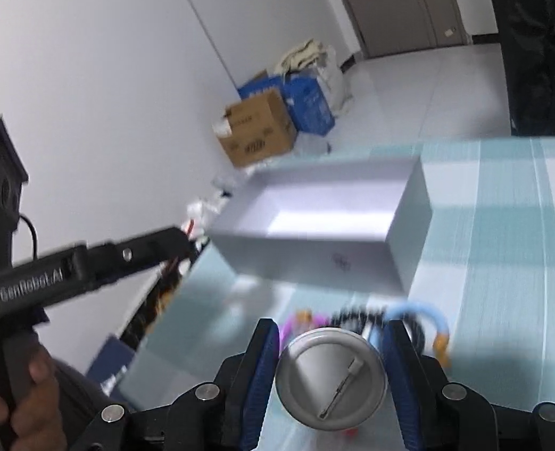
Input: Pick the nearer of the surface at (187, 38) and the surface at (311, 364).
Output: the surface at (311, 364)
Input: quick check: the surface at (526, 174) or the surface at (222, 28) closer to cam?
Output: the surface at (526, 174)
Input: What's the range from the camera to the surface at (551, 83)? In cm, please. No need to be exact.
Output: 31 cm
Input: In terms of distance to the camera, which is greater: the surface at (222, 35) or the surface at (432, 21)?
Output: the surface at (432, 21)
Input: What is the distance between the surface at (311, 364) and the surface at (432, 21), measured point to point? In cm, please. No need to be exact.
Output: 258 cm
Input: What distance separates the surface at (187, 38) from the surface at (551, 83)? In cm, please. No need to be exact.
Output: 131 cm
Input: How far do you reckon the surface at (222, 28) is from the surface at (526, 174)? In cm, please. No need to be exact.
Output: 149 cm
